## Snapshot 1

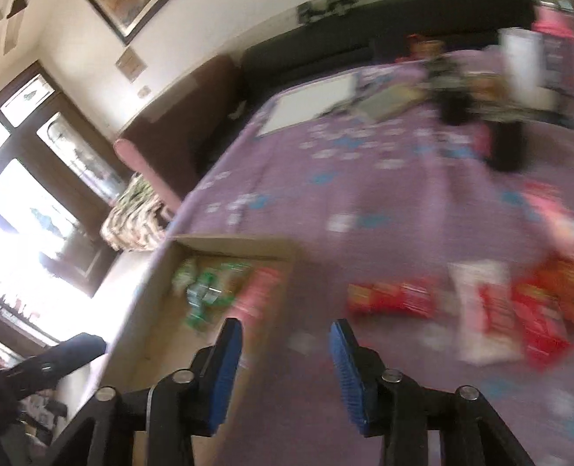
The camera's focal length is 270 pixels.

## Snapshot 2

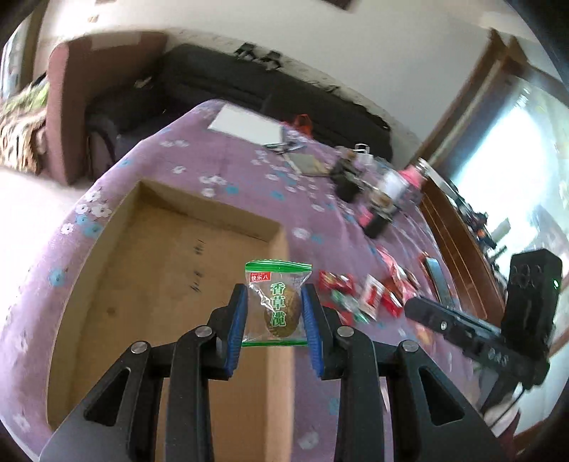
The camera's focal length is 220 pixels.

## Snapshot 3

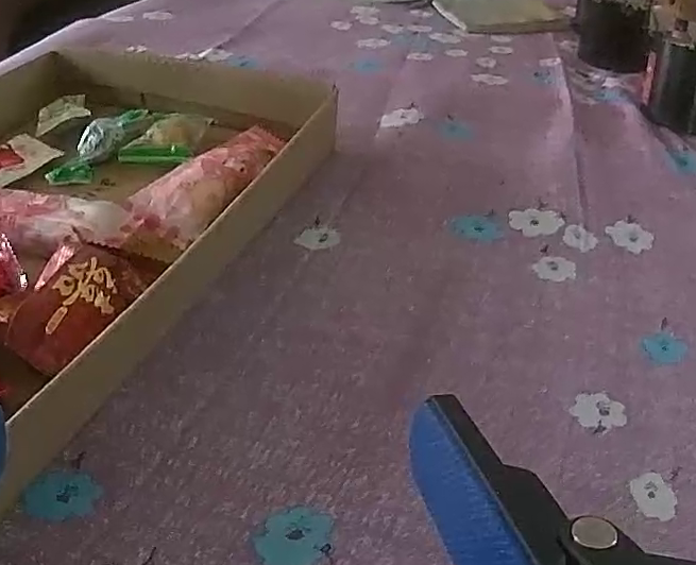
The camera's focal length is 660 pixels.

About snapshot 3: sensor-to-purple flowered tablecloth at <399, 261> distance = 11 inches.
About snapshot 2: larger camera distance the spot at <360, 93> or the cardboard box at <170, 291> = The spot at <360, 93>.
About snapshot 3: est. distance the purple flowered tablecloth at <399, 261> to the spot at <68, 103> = 9 inches.
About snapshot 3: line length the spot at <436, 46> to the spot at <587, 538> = 18 inches.
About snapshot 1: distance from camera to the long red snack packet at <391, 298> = 7 inches.
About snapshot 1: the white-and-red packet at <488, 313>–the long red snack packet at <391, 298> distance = 3 inches.
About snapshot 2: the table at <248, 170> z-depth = 16 inches.
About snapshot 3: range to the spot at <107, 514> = 7 inches.
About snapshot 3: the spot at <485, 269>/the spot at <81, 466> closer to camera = The spot at <81, 466>.
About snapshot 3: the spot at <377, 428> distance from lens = 8 inches.
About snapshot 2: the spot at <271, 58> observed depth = 45 inches.
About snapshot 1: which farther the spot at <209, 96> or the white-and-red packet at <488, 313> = The spot at <209, 96>.
